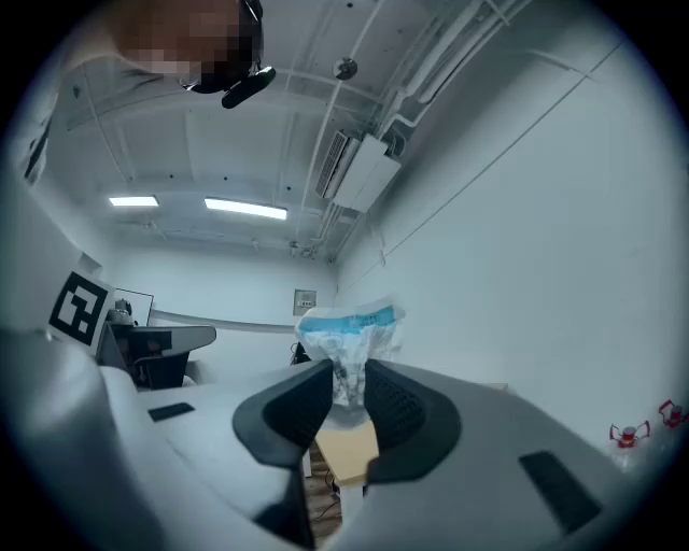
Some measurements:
(1) At what distance from the camera does pixel column 294, row 163 appear?
Solution: 203 cm
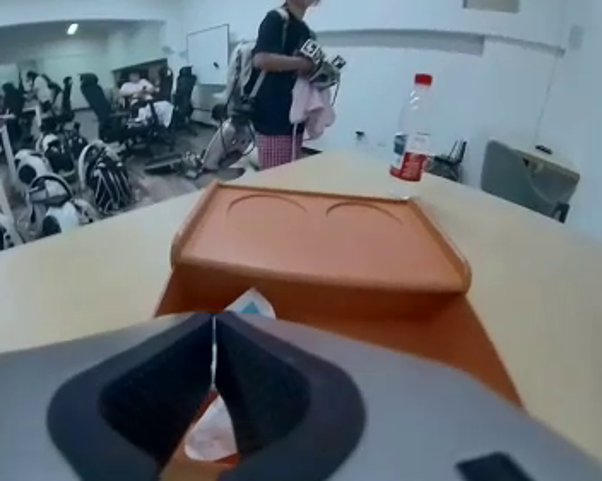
(2) At what distance from the camera does the orange box at column 320, row 235 appear?
Solution: 26 cm
